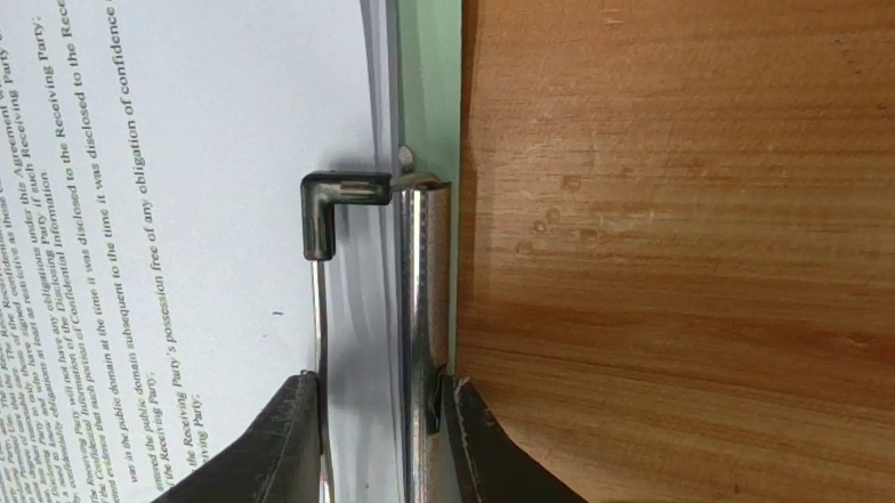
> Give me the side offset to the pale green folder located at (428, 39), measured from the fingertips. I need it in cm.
right 1.0 cm
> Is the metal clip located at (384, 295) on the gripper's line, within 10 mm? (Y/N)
N
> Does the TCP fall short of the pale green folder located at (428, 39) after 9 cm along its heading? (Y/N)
N
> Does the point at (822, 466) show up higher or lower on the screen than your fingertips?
lower
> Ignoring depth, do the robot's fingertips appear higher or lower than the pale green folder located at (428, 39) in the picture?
lower
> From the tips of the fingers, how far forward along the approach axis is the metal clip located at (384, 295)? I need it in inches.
about 0.3 in
